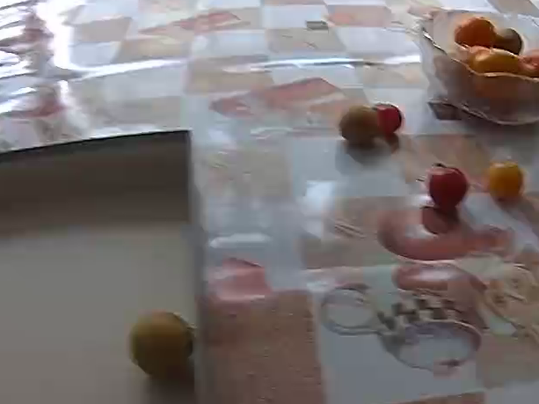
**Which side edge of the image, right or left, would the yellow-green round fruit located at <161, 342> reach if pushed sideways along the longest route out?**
Right.

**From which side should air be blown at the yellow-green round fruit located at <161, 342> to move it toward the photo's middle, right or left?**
Left.

